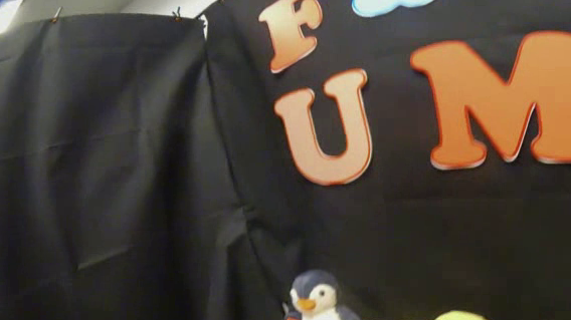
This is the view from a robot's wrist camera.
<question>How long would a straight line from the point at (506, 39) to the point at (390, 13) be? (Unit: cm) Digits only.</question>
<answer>29.8</answer>
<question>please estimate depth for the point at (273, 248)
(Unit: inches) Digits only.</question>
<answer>43.0</answer>
